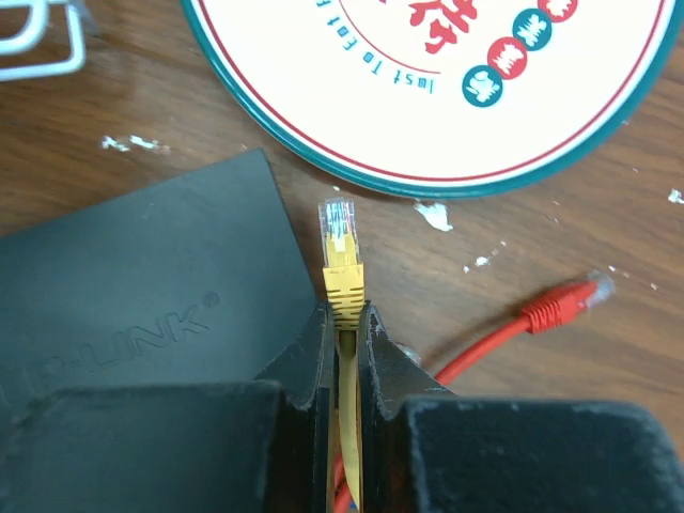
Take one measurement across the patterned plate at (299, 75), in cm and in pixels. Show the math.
Actual size ≈ 15.5 cm
Edge pixels: (236, 99), (641, 99)
Size in pixels = 641 - 236 = 405 px
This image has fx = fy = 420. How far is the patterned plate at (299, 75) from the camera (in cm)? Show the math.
Distance = focal length × actual size / size in pixels = 420 × 15.5 / 405 = 16.1 cm
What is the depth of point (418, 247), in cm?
18.1
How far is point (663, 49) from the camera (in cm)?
16.4
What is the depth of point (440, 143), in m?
0.169
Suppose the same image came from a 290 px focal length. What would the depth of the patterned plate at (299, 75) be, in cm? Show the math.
Distance = focal length × actual size / size in pixels = 290 × 15.5 / 405 = 11.1 cm
